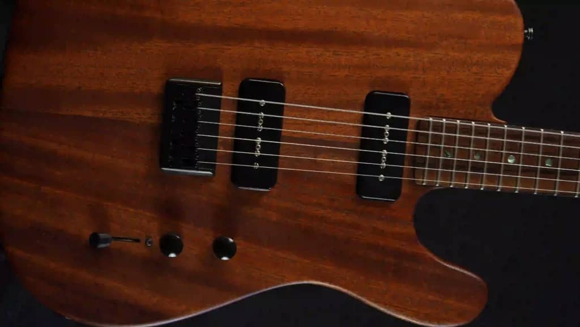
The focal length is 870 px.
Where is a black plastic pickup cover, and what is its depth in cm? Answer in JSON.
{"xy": [258, 134], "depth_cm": 68.2}
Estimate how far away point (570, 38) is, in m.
0.89
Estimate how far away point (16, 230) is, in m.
0.69
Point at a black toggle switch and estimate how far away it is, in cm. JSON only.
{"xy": [107, 240], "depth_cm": 67.8}
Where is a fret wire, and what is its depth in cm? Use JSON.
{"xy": [440, 154], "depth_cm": 69.8}
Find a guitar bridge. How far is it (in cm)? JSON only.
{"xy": [190, 127], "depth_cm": 67.4}
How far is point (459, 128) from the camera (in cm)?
69.6
